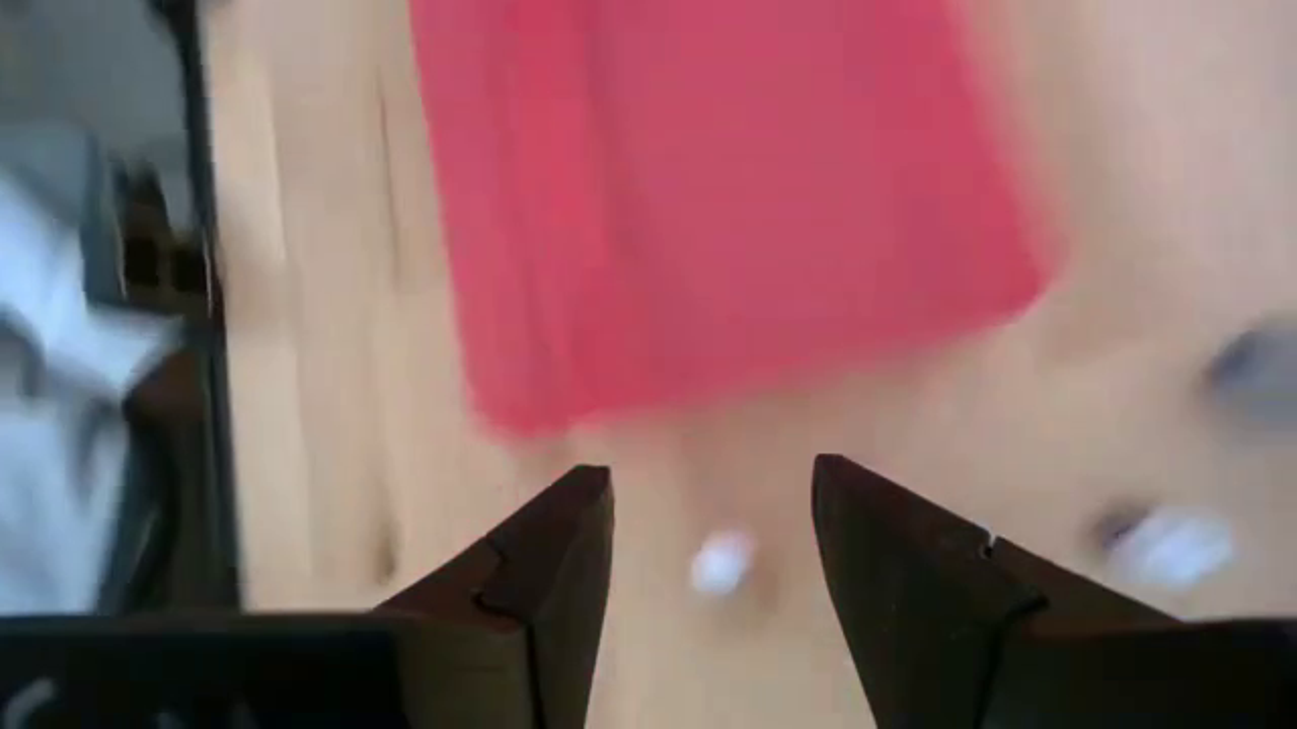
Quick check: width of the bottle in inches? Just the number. 0.9
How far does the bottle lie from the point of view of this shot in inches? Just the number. 10.0
